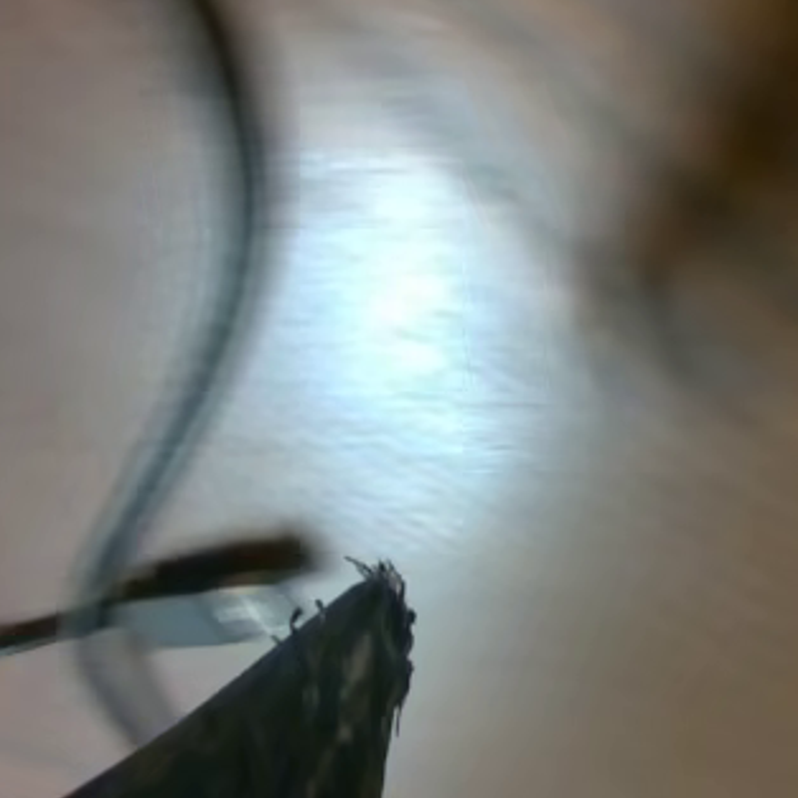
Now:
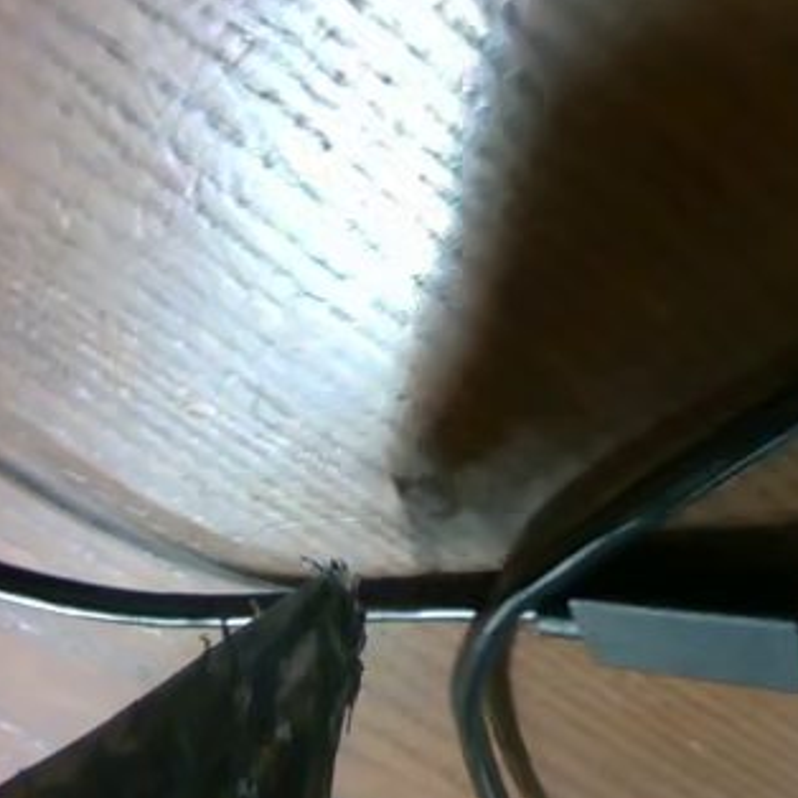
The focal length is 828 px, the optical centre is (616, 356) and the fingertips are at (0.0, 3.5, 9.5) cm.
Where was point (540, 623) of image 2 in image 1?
[99, 631]
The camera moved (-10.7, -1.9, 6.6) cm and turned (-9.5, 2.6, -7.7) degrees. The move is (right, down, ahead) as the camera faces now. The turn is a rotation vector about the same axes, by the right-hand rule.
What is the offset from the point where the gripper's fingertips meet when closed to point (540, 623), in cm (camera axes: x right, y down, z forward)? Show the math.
In image 1: (99, 631)
Lens distortion: small
Corrected for the turn = (99, 631) rotated by (9.5, -2.6, 7.7) degrees = (41, 419)
Shift in x = 41 - 540 = -499 px
Pixels from centre = 41 - 616 = -575 px
Depth = (focal length * move right - pixels from centre * move ahead) / shift = (828 * (-10.7) - (-575) * 6.6) / (-499) = (-8859.6 - (-3795)) / (-499) = -5064.6 / (-499) = 10.1 cm
Right of the camera = (x - centre x) * depth / focal length = (540 - 616) * 10.1 / 828 = -0.9 cm
Down from the camera = (y - centre y) * depth / focal length = (623 - 356) * 10.1 / 828 = 3.3 cm
From the fingertips = (right, down, depth) - fingertips = (-0.9, 3.3, 10.1) - (0.0, 3.5, 9.5) = (-0.9, -0.2, 0.6) cm
Would closing now pinch that exact spot? maybe
